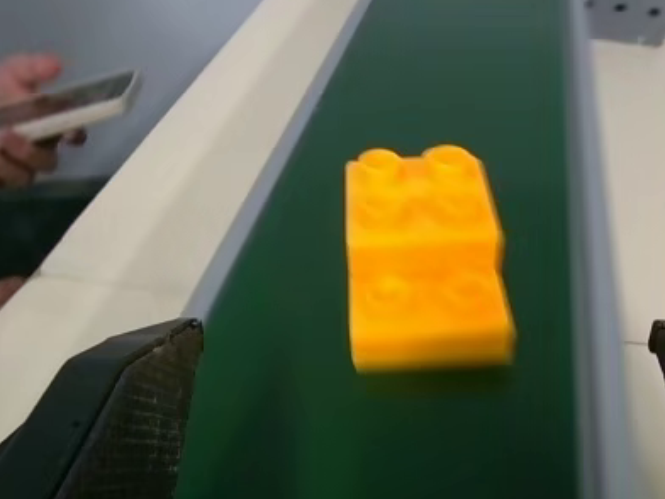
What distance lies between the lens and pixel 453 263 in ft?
0.440

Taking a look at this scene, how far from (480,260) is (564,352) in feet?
0.081

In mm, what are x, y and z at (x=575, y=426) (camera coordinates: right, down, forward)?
(44, 32, 117)

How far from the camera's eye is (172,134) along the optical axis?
0.368 meters

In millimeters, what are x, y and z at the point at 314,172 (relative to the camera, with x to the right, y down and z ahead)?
(-5, -22, 193)

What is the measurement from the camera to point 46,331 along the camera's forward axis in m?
0.260

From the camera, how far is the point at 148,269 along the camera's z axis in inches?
11.16

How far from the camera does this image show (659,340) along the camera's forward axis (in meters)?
0.099

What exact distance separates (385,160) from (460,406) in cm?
5.9

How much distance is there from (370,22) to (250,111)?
121mm

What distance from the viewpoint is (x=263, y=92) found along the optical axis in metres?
0.396

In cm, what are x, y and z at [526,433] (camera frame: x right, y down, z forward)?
(3.5, 3.3, 11.8)

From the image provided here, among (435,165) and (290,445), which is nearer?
(290,445)

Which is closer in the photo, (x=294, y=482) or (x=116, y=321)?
(x=294, y=482)

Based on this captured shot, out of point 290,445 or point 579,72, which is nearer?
point 290,445

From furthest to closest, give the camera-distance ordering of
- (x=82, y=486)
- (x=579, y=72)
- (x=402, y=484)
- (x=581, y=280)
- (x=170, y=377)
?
(x=579, y=72) → (x=581, y=280) → (x=402, y=484) → (x=170, y=377) → (x=82, y=486)

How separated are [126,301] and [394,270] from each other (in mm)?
164

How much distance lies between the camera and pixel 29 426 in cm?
6.7

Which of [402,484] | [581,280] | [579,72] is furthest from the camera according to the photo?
[579,72]

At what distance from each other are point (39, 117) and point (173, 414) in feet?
1.620

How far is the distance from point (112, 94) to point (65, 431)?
499 mm

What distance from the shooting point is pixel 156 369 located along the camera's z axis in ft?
0.274

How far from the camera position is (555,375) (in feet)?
0.416
